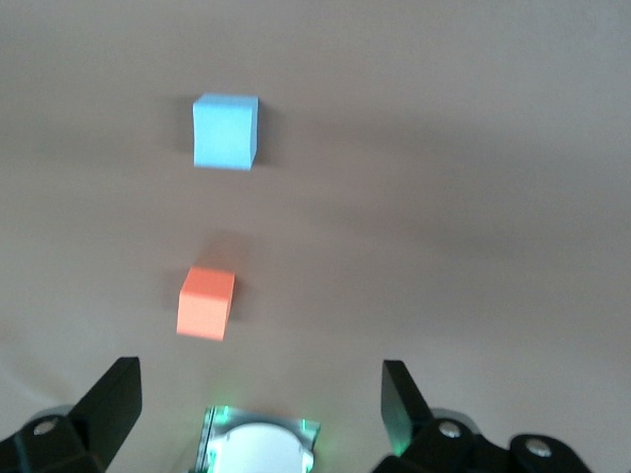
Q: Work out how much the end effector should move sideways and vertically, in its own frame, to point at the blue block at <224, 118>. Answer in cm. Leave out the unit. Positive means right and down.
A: [-5.4, -12.9]
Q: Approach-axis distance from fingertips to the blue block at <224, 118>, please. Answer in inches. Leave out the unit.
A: 10.2
